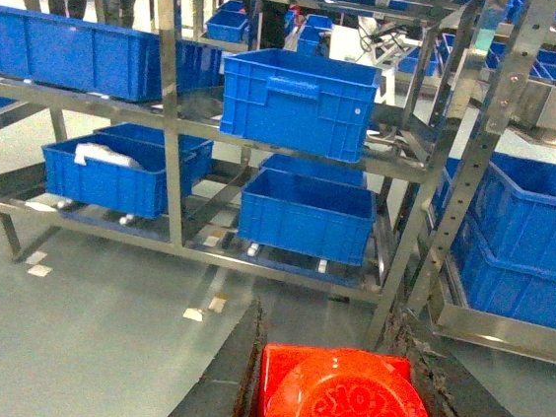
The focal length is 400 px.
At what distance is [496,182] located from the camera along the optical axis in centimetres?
100.0

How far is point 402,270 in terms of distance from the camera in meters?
1.080

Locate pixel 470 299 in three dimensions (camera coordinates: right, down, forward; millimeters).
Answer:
(514, 243, 1029)

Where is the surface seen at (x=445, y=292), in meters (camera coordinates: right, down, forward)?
(0.453, 0.228, 1.050)

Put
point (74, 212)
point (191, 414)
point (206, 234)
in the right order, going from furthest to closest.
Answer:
point (206, 234)
point (74, 212)
point (191, 414)

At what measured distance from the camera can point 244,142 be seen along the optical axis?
96.5cm

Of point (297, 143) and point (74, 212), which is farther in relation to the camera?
point (74, 212)

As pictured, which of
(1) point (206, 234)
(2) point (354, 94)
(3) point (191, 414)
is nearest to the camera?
(3) point (191, 414)

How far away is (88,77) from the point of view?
108.3cm

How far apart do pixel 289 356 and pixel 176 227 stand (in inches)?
45.32

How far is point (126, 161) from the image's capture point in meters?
1.320

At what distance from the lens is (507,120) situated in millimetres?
858

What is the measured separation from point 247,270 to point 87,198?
0.621 m

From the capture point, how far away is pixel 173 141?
104.3 centimetres

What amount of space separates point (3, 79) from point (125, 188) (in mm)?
433

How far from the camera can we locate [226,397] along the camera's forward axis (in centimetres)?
6.6

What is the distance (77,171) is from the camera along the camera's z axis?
133.2 cm

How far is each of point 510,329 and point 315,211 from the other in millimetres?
608

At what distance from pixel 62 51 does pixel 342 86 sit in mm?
772

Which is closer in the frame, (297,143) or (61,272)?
(297,143)

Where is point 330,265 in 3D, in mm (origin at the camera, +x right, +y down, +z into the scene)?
(168, 184, 1258)

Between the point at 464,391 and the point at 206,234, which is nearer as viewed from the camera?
the point at 464,391

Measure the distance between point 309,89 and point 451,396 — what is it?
2.523ft
